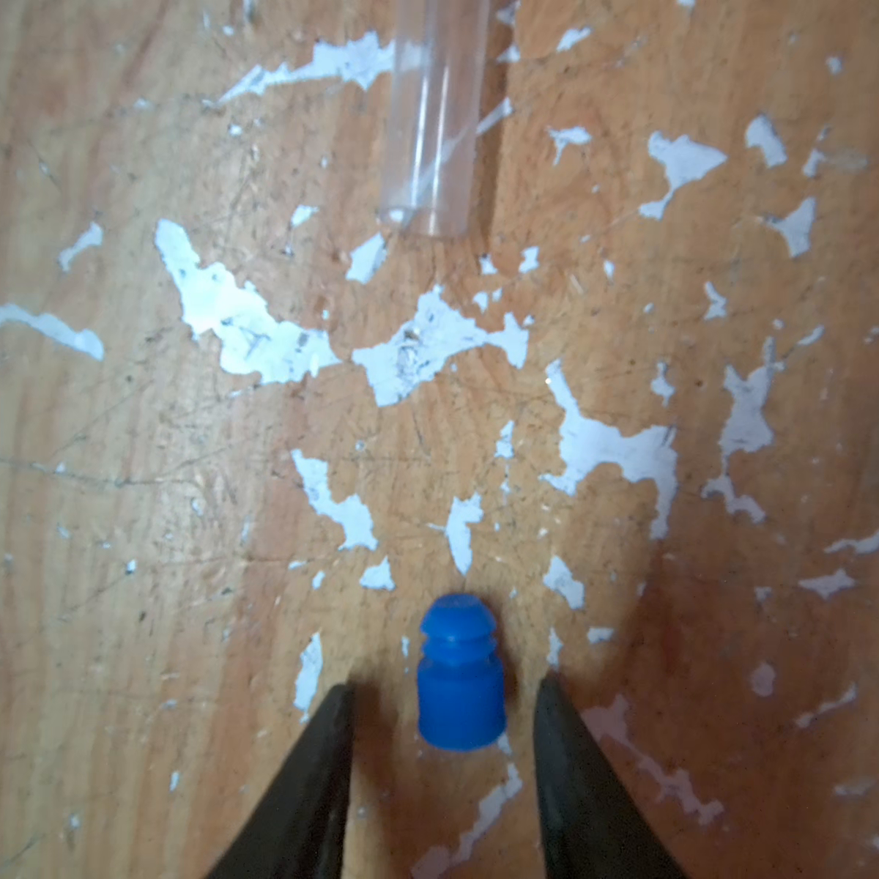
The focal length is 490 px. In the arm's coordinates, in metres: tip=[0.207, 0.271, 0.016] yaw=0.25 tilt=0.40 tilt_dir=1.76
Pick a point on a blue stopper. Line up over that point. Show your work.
Blue stopper: at (461, 676)
Going straight down, the gripper lands at: (448, 709)
Error right in the picture ≈ 0.002 m
Error up in the picture ≈ 0.011 m
Picture right, in the arm's axes = (cos(yaw), sin(yaw)) = (cos(0.25), sin(0.25)) = (0.969, 0.247)
Picture up, in the arm's axes = (-sin(yaw), cos(yaw)) = (-0.247, 0.969)
Move = error right · picture right + error up · picture up = 0.002 · (0.969, 0.247) + 0.011 · (-0.247, 0.969) = (-0.001, 0.011) m
Goal = tip + move = (0.207, 0.271) + (-0.001, 0.011) = (0.206, 0.282) m
Distance to move = √((-0.001)² + 0.011²) = 0.011 m
Lined up to begin with (within 0.02 m)? 0.011 < 0.02, so yes
